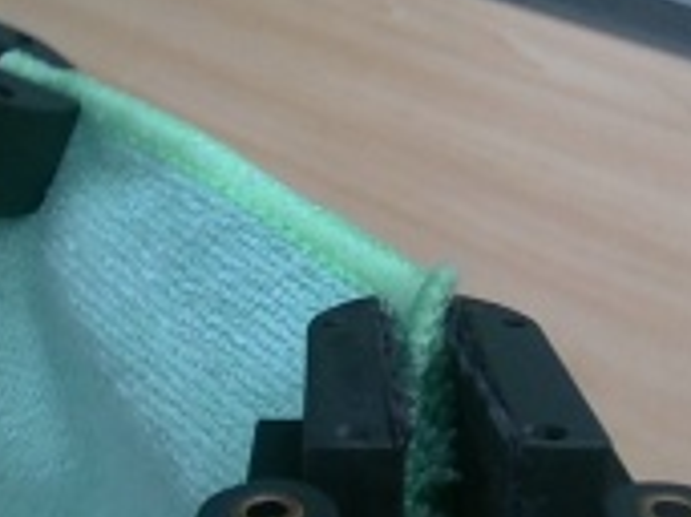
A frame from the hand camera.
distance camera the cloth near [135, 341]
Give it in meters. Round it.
The depth of the cloth near [135, 341] is 0.12 meters.
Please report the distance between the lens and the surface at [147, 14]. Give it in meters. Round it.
The z-distance from the camera to the surface at [147, 14] is 0.43 meters.
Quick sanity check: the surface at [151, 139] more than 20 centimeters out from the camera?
No.
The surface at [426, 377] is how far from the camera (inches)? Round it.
The distance between the lens and the surface at [426, 377] is 4 inches.
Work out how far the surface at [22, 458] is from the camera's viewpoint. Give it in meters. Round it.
The z-distance from the camera to the surface at [22, 458] is 0.15 meters.
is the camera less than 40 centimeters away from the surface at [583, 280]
Yes.
